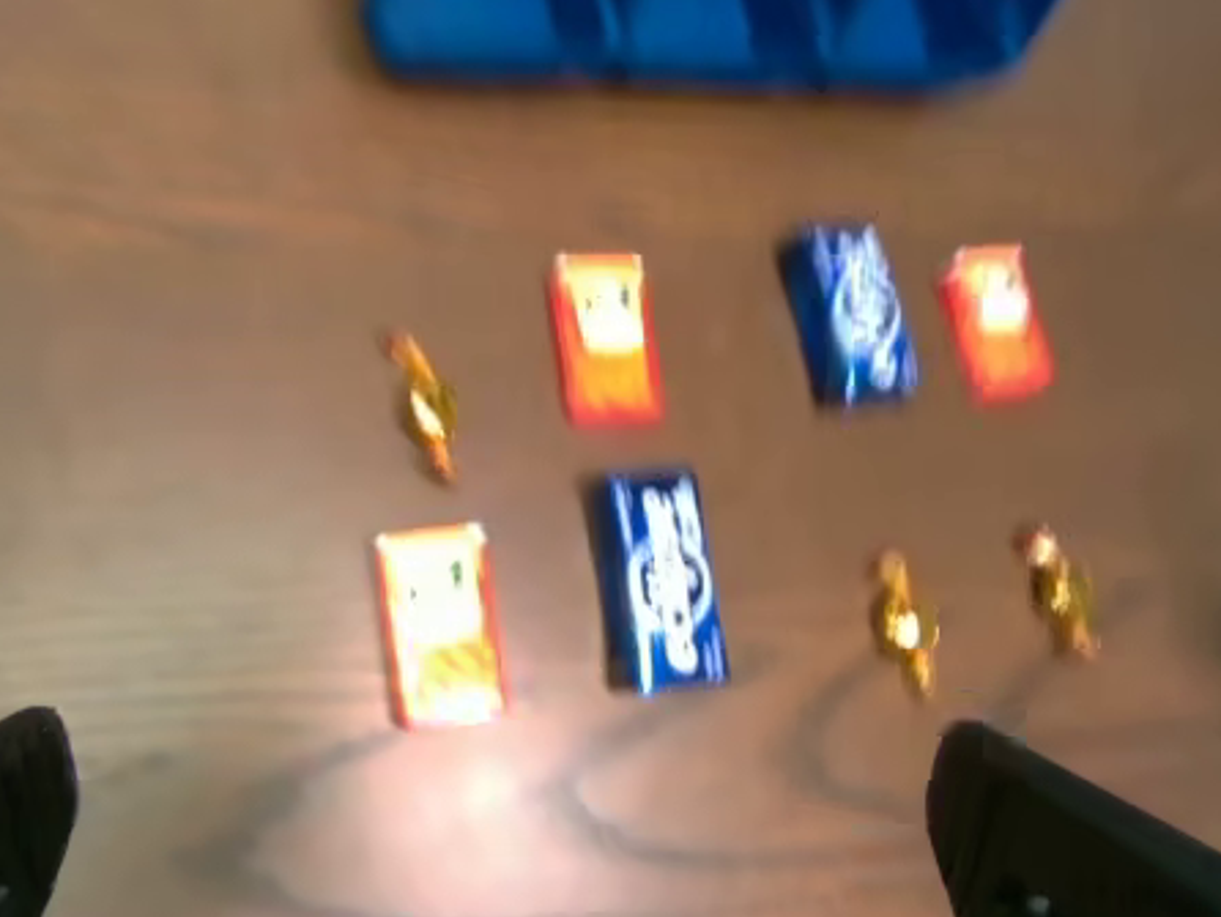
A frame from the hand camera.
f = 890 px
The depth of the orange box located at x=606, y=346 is 14.1 inches.
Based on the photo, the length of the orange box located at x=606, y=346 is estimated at 2.8 inches.
